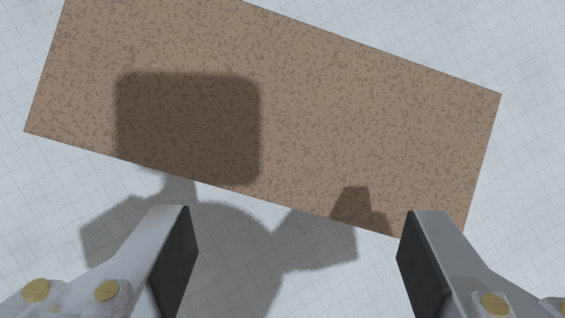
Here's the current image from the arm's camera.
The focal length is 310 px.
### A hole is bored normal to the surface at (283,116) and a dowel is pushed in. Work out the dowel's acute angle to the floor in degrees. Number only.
90

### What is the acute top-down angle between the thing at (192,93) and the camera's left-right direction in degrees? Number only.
17

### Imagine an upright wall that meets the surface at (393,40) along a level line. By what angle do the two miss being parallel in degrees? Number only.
90

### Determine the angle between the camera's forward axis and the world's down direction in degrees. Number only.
7

